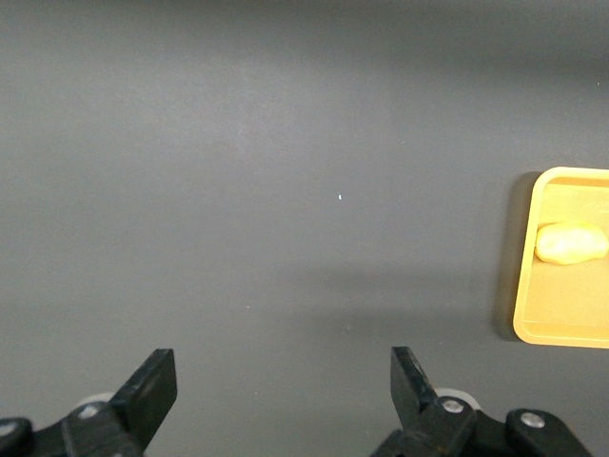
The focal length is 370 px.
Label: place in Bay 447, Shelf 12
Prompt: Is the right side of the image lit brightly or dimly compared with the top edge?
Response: More brightly lit

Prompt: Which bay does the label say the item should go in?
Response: Bay 447

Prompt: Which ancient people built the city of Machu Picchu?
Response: The Inca

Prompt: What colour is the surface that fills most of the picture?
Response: The surface is grey.

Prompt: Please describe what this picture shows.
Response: Black gripper fingers reach in from the bottom edge over a plain grey surface, with a yellow tray holding a rounded yellow object at the right.

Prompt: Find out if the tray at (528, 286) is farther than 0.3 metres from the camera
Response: Yes

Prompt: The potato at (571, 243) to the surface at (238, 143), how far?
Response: 0.497 metres

